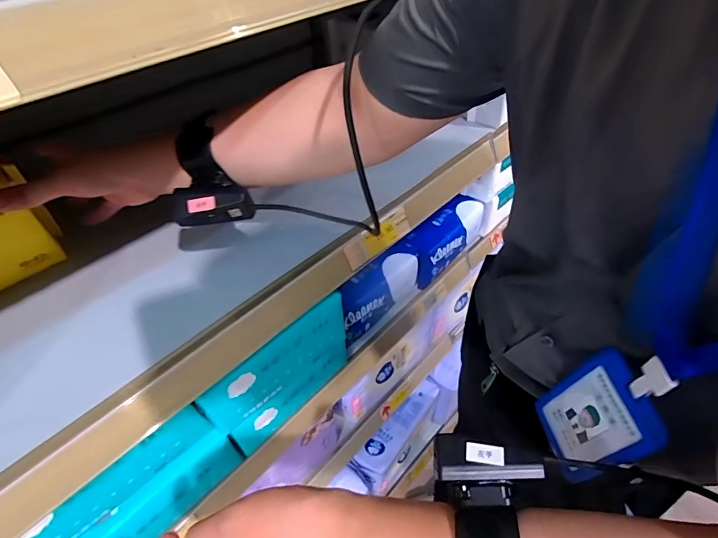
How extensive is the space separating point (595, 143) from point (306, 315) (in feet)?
1.256

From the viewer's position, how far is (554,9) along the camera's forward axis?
201 millimetres

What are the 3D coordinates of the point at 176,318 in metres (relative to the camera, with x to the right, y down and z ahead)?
(-0.190, 0.053, 0.466)

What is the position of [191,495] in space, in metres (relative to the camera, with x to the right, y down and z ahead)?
(-0.205, 0.281, 0.544)

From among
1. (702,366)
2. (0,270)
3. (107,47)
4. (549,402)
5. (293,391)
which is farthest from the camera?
(293,391)

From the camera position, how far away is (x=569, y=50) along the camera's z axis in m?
0.202

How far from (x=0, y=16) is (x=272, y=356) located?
38.1 centimetres

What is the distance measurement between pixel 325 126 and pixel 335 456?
0.756m

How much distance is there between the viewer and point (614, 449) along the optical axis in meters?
0.277

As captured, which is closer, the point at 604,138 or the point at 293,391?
the point at 604,138

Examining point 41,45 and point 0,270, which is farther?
point 0,270

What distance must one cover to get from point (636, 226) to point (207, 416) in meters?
0.481

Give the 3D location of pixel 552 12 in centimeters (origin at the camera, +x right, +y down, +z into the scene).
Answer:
(9.8, -13.0, 20.2)

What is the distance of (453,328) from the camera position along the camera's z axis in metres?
1.087

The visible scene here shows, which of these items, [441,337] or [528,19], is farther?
[441,337]

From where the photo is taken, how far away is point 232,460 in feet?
1.889

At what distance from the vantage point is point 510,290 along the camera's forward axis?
378 mm

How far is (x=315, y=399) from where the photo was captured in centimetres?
67.9

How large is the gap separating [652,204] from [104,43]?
0.297 meters

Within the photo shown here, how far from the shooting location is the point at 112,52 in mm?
240

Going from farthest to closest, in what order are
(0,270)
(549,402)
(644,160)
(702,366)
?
(0,270)
(549,402)
(702,366)
(644,160)

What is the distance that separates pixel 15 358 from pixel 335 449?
631 mm

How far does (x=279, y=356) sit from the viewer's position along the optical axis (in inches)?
20.63
